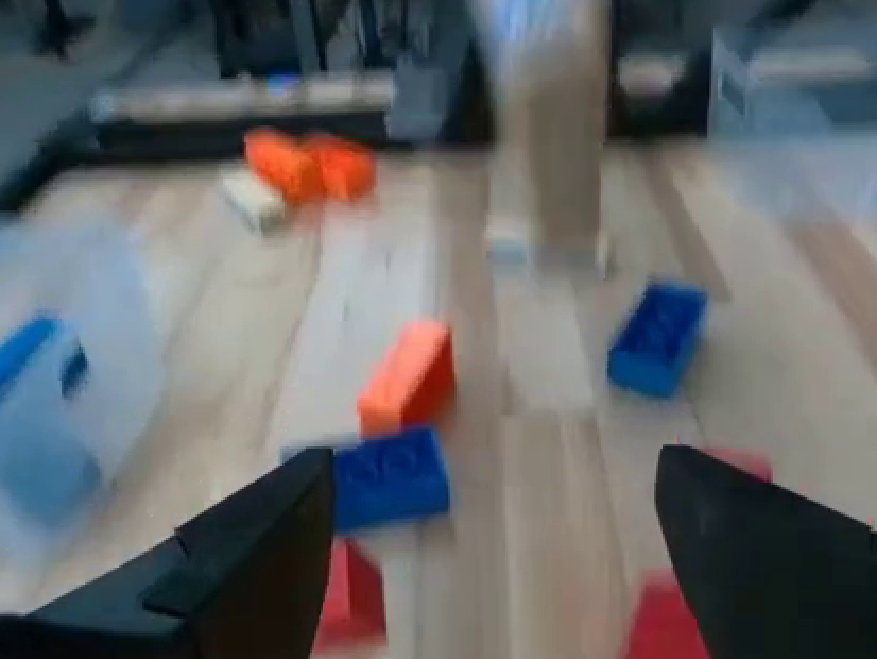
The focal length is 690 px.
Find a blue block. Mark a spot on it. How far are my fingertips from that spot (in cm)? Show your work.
Where the fingertips would meet: at (494, 482), depth: about 11.0 cm
Blue block: at (652, 347), depth: about 32.2 cm
Forward = object depth - fingertip depth = 32.2 - 11.0 = 21.2 cm
Right of the fingertips: about 9.4 cm
Down from the fingertips: about -2.6 cm
Distance = sqrt(forward^2 + right^2 + down^2) = sqrt(21.2^2 + 9.4^2 + (-2.6)^2) = 23.3 cm
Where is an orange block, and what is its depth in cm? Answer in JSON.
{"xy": [404, 398], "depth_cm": 29.4}
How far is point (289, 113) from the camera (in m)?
0.601
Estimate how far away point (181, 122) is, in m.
0.607
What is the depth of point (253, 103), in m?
0.642
